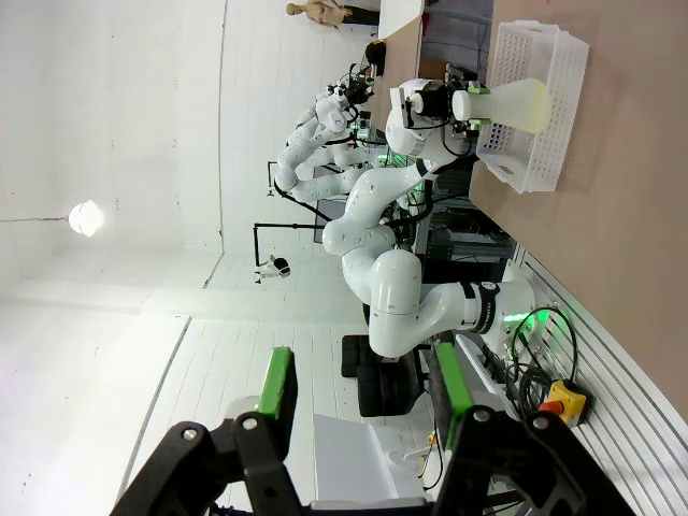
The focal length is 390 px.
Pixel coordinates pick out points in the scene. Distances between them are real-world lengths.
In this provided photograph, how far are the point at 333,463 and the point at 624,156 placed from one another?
1159 millimetres

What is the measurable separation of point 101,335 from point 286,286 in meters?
1.938

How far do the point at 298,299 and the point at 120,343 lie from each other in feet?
5.800

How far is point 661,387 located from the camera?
1.123 ft

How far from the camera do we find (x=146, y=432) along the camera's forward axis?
7.012 feet

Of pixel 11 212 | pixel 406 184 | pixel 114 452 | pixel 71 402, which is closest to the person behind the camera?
pixel 406 184

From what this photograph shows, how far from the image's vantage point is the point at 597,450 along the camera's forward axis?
1.892 ft

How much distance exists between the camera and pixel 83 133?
134.99 inches

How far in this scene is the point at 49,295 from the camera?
3.123m

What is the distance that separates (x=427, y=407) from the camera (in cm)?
281.1

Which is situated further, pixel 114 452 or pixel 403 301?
pixel 114 452

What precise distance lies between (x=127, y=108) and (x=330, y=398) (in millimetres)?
3473

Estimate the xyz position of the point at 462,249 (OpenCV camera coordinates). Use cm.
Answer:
(65.3, -7.1, 212.2)

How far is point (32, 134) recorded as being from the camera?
314.3cm

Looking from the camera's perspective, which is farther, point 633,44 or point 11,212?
point 11,212

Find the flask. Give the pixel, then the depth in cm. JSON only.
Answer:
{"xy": [516, 102], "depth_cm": 58.9}

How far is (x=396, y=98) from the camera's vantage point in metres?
0.681

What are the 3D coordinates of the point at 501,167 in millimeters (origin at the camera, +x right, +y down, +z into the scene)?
(306, -188, 712)
